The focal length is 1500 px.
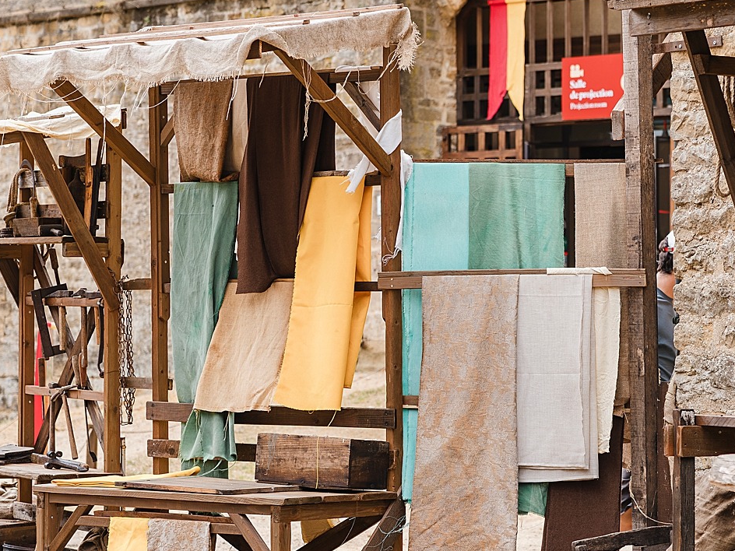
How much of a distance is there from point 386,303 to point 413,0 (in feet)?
27.3

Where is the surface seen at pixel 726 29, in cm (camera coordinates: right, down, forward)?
(145, -100, 602)

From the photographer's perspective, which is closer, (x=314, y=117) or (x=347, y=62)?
(x=314, y=117)

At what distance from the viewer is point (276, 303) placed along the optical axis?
6.53 meters

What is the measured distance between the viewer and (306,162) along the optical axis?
6506 mm

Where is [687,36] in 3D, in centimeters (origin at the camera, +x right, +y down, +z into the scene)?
(116, -87, 543)

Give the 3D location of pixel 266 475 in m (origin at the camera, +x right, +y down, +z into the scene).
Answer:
(-0.41, 0.82, 6.14)

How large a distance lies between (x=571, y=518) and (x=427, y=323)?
0.95 m

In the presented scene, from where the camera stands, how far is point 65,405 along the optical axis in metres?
8.02

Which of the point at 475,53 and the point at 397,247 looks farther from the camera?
the point at 475,53

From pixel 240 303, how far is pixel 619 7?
2.18 meters

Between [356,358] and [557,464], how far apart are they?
41.9 inches

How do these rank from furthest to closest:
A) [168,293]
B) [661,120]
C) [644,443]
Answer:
[661,120] > [168,293] > [644,443]

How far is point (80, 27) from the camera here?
16.6 m

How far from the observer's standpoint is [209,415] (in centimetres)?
662

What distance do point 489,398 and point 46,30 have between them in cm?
1224

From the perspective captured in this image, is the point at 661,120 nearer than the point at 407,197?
No

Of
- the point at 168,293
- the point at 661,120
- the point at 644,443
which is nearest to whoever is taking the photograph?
the point at 644,443

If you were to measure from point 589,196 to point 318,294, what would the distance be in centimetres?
122

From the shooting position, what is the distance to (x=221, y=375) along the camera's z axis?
6566mm

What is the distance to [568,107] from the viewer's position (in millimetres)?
13281

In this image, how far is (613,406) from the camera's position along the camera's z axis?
19.0 ft

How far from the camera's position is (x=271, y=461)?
6.13m
